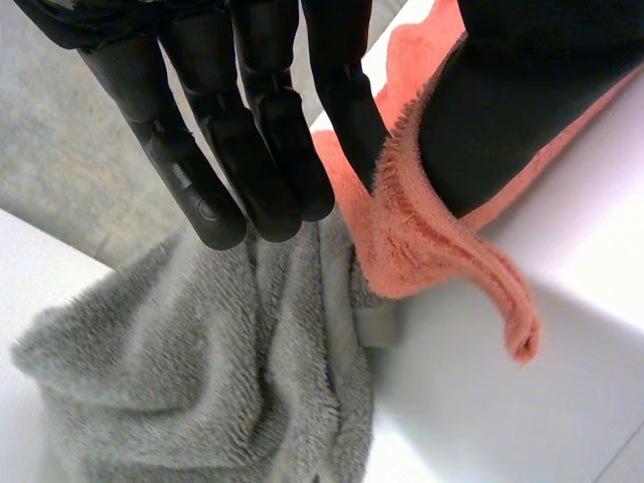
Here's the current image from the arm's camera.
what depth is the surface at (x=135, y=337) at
~196 mm
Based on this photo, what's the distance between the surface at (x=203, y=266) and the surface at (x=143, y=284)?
~45 mm
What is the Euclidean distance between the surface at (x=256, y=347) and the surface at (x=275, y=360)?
~12 mm
